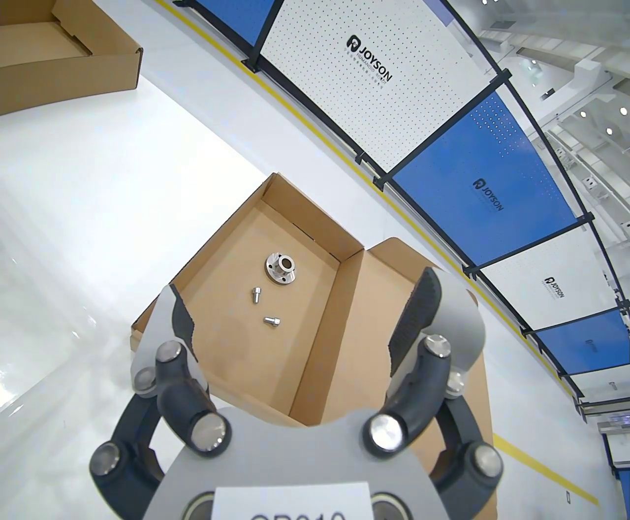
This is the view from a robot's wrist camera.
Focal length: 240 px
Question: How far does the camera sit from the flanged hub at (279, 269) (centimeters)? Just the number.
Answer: 35.4

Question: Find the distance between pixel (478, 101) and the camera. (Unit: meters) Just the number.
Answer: 1.272

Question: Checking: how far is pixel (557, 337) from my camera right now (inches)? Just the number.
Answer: 86.0

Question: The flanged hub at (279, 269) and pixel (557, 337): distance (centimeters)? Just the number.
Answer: 320.8

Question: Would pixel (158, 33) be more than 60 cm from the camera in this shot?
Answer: yes

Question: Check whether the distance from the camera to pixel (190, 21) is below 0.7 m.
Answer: no

